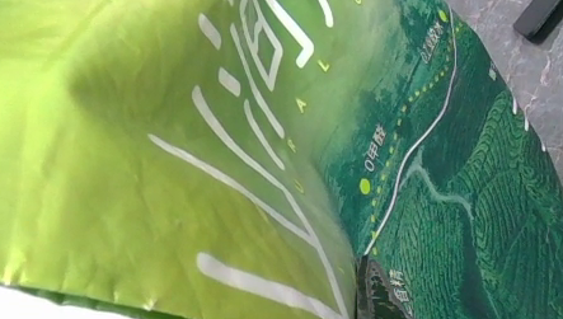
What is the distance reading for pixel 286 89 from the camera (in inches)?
5.25

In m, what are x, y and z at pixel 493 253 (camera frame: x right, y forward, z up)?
(0.072, 0.176, -0.032)

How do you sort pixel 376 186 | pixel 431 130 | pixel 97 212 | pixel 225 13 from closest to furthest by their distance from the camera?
pixel 97 212, pixel 225 13, pixel 376 186, pixel 431 130

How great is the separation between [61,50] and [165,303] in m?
0.04

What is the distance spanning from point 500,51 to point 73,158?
0.29 m

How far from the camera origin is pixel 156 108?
8.8 centimetres

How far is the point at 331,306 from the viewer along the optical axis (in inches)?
3.69

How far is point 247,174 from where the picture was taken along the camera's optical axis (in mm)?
98

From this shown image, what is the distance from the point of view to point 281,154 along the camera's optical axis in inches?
4.68

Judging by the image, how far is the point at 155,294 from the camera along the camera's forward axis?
0.232 feet

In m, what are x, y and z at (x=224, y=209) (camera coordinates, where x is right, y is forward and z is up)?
(-0.008, 0.086, -0.008)

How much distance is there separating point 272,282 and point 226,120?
0.109ft

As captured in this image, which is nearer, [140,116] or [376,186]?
[140,116]

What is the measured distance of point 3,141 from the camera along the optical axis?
0.07m

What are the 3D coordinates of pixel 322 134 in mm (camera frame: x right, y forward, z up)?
(11, 143, 6)

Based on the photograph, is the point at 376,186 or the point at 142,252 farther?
the point at 376,186

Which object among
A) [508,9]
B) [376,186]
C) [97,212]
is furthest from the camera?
[508,9]

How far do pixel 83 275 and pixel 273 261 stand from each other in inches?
1.20

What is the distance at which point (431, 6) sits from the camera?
0.20 meters

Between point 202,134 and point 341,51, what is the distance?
7.3 cm

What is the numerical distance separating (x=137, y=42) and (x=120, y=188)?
0.085 feet

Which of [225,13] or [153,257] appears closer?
[153,257]

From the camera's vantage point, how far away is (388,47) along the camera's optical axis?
0.572 ft
